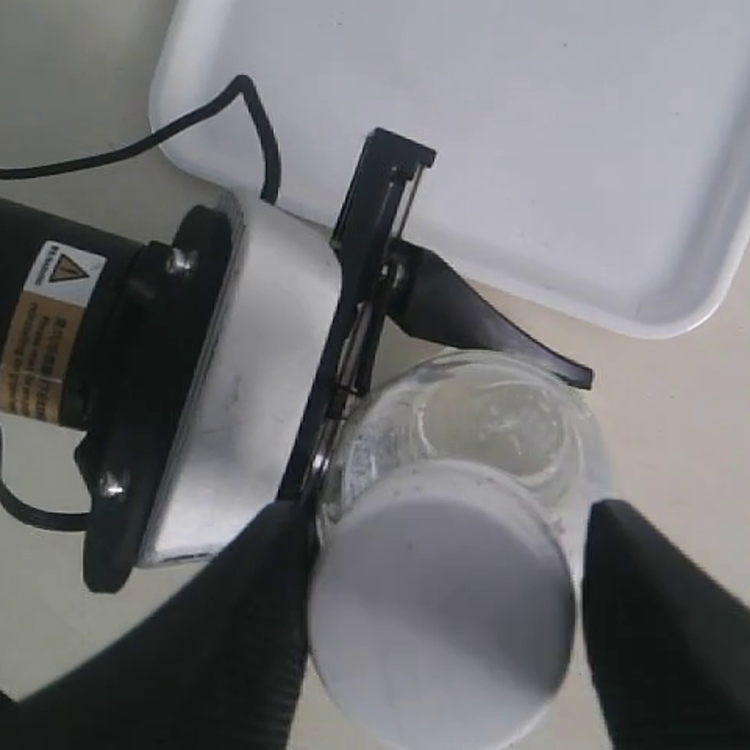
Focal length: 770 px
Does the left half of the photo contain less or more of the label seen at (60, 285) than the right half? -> more
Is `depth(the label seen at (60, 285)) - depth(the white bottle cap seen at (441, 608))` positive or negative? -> positive
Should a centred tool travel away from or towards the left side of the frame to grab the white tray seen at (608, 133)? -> away from
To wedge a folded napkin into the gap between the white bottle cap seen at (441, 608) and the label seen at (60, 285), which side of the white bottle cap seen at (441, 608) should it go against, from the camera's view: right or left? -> left
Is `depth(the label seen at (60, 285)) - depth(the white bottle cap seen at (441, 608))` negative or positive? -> positive
